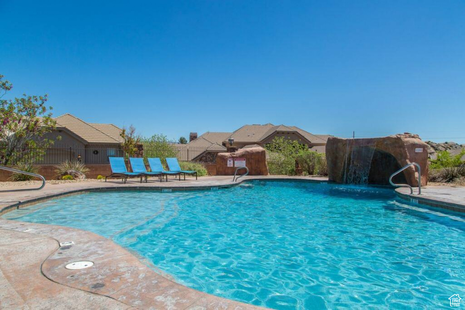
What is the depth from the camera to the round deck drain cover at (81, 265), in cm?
300.2
